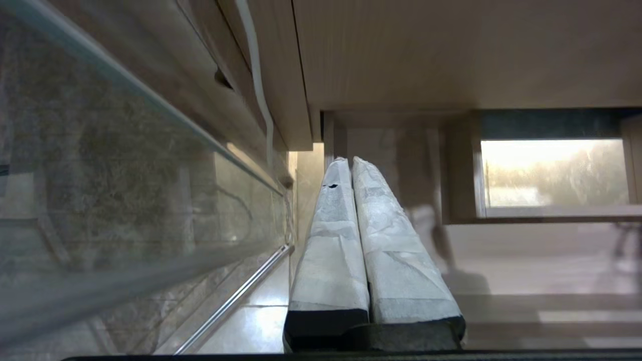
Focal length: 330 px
Query: Estimate depth: pixel (267,318). No need to be exact.
Result: 894mm
Query: Estimate depth: pixel (581,211). No need to be exact.
Result: 560mm
Query: Estimate depth: pixel (240,89). No need to be exact.
Result: 319mm
Query: Estimate depth: pixel (271,260). No need to be exact.
Result: 878mm
Query: Estimate depth: pixel (401,191). No need to be exact.
Result: 684mm
Query: Estimate depth: pixel (185,80). No need to be exact.
Result: 261mm
Query: What's the camera depth reading for pixel (390,55)? No need to be exact.
Result: 327mm
Query: Report the point-to-point distance between pixel (267,318) and pixel (390,55). No need to be exact.
Result: 781mm
